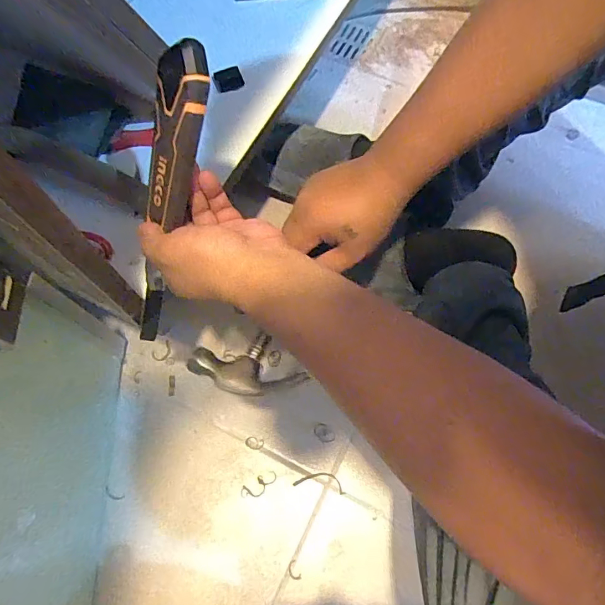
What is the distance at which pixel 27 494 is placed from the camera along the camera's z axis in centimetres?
50.0

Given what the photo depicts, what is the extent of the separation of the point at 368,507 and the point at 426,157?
1.246 ft

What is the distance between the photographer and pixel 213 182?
353mm

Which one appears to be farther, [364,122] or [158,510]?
[364,122]

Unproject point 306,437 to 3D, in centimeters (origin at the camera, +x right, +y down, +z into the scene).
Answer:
(0.4, 16.1, 52.4)

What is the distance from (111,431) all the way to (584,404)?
1.946 feet

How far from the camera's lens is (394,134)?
14.34 inches

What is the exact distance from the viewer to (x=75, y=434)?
1.723 feet

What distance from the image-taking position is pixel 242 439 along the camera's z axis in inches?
20.68

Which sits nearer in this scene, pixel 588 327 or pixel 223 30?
pixel 223 30

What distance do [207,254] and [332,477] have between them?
0.333 metres

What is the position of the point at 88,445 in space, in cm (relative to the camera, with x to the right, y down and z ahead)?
(-25.4, 16.9, 52.3)

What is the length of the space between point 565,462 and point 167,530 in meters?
0.431

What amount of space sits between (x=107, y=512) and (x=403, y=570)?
332 mm

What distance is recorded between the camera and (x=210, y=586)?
1.548 ft

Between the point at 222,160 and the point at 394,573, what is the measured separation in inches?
18.72

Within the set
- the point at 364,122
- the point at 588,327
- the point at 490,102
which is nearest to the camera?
the point at 490,102

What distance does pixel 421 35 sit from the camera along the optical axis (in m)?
0.768

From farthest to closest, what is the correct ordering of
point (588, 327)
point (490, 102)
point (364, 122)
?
point (364, 122) > point (588, 327) > point (490, 102)

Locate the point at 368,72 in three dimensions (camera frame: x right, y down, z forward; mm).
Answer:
(111, -385, 740)

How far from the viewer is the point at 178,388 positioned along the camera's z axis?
54.8 cm

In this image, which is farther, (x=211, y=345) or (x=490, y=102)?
(x=211, y=345)

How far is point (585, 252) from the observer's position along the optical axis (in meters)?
0.629
